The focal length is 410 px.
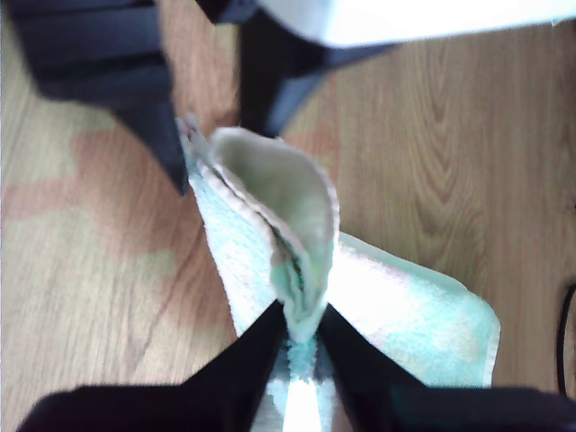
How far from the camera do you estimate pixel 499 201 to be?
325mm

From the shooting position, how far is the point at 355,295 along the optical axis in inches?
9.12

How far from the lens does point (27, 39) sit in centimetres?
8.1

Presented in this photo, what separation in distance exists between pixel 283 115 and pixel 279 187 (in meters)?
0.028

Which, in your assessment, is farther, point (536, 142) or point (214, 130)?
point (536, 142)

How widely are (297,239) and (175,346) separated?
106 millimetres

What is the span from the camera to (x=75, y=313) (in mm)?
181

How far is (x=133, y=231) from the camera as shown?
0.198m

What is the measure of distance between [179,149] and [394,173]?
0.178 meters

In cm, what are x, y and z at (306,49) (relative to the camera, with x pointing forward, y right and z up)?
(11.8, 0.4, 4.9)

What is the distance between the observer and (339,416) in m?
0.084

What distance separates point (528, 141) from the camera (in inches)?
14.08

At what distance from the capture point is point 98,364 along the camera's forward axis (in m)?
0.181

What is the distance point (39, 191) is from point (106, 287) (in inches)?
2.05

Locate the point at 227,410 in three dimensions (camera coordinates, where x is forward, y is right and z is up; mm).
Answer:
(54, -9, -26)

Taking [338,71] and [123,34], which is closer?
[123,34]

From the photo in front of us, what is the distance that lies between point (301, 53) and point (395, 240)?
0.575ft

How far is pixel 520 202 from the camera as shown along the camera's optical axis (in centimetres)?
33.8

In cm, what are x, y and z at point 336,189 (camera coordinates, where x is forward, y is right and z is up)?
(25.6, 2.6, 1.8)

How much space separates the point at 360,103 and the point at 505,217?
0.502 ft

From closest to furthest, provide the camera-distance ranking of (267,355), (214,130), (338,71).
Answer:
(267,355) → (214,130) → (338,71)

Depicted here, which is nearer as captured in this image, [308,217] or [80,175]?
[308,217]

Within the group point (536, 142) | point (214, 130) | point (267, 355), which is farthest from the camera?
point (536, 142)
